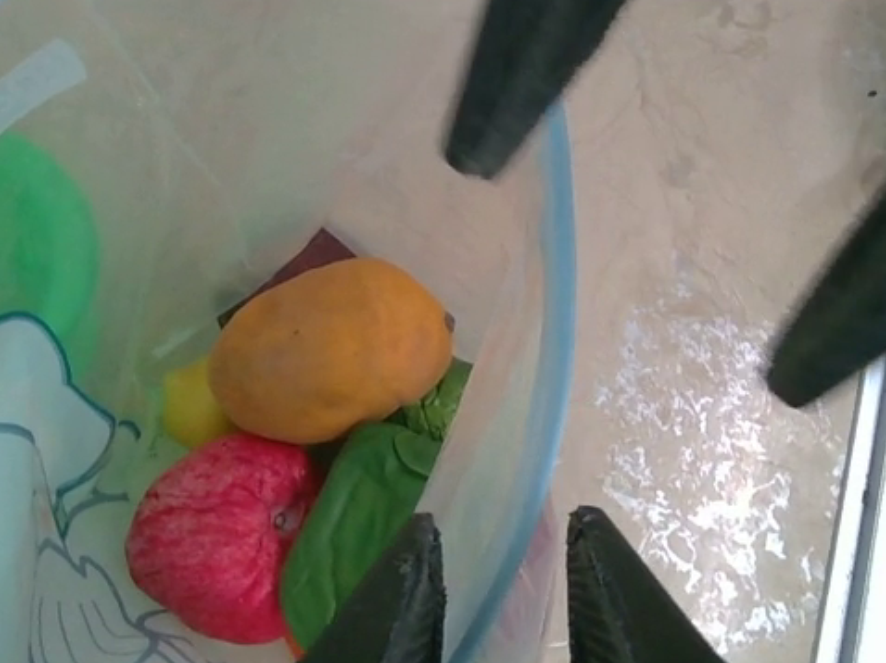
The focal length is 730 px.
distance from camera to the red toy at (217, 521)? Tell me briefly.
The red toy at (217, 521) is at a depth of 9.5 in.
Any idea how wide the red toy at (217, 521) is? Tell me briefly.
The red toy at (217, 521) is approximately 2.1 in in width.
